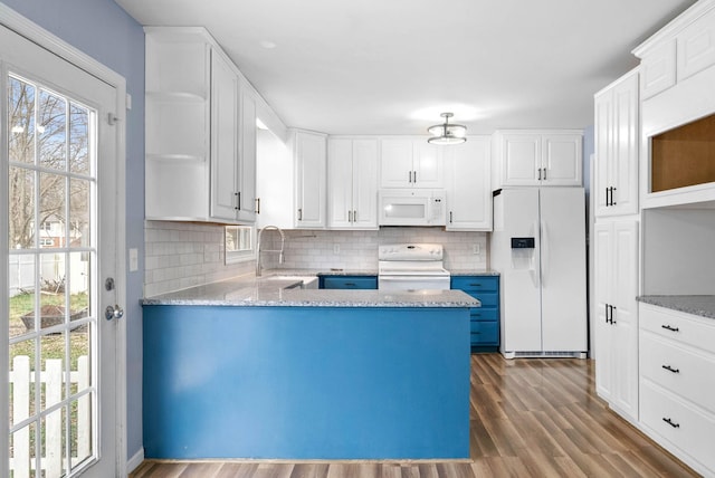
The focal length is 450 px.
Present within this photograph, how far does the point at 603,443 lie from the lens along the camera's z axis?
2641 millimetres

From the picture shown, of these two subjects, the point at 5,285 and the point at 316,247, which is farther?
the point at 316,247

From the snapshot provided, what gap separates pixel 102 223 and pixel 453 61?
7.44 ft

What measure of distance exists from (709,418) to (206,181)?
9.27 ft

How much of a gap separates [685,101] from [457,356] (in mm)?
1768

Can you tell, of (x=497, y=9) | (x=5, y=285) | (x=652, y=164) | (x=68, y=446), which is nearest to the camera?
(x=5, y=285)

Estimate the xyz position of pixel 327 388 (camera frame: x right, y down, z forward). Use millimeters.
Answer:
(-162, 816, 2449)

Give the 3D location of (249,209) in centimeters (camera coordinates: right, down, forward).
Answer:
(-78, -21, 324)

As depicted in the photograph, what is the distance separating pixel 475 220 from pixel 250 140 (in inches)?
108

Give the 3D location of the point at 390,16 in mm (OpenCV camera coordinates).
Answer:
(172, -1163, 2334)

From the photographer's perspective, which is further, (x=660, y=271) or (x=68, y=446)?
(x=660, y=271)

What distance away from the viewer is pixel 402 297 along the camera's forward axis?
249cm

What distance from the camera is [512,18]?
92.7 inches

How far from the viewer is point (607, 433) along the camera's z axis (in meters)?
2.77

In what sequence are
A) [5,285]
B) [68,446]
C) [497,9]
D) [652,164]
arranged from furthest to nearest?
[652,164] → [497,9] → [68,446] → [5,285]

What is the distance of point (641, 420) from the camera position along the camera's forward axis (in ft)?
8.88

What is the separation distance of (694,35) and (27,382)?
3327 millimetres

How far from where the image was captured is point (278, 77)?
3.21 metres

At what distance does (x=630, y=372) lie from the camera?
2818 mm

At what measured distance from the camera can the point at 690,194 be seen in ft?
7.45

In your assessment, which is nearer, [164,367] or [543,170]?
[164,367]

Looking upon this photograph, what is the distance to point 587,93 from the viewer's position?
3.55m

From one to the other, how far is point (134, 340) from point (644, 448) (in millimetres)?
2920
